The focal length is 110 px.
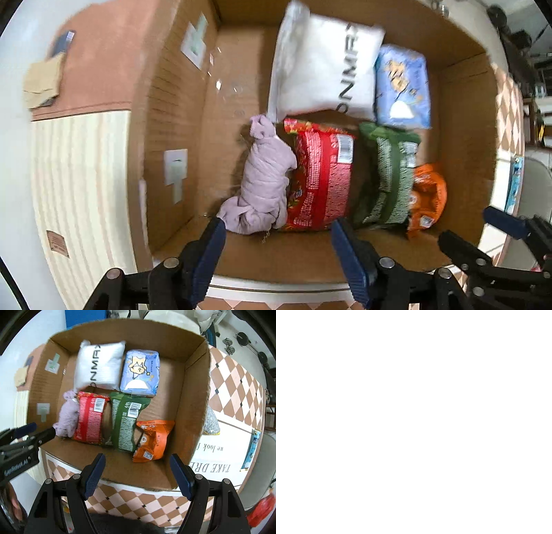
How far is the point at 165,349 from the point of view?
17.0 cm

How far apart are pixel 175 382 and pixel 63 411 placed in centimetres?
25.9

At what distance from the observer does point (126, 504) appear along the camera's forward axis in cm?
27.6

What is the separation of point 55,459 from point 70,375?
0.907 feet

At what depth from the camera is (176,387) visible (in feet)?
0.696

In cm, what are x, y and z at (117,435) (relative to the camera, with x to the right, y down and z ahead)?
(-3.4, 1.6, 19.1)

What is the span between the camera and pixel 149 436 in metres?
0.205

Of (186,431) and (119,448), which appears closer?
(186,431)

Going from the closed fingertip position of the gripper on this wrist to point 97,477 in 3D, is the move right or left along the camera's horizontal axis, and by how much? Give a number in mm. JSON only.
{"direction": "left", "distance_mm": 36}

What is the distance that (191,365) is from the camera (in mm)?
163

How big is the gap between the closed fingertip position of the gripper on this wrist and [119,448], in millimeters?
88

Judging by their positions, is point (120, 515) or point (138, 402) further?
point (120, 515)

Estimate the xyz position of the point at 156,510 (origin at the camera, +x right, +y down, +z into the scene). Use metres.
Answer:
(0.068, 0.282, 0.272)

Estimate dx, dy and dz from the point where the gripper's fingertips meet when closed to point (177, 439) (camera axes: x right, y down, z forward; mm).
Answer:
(74, -12, 56)

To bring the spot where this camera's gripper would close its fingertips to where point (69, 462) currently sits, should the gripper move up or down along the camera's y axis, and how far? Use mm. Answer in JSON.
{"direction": "down", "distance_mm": 22}

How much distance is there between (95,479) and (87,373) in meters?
0.185

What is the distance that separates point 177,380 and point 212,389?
0.344 ft

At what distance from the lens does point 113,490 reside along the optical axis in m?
0.271

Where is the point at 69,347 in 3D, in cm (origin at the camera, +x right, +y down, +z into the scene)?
(-17.7, -21.1, 17.7)

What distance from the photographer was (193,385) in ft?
0.507

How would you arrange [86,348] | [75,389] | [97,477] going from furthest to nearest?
[75,389]
[86,348]
[97,477]

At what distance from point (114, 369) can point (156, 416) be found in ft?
0.423

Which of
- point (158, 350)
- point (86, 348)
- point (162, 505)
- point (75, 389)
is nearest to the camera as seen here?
point (86, 348)

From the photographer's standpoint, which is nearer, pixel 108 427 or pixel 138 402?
pixel 138 402

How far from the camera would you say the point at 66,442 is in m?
0.204

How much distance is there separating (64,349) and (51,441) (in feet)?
0.808

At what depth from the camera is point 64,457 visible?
14.7cm
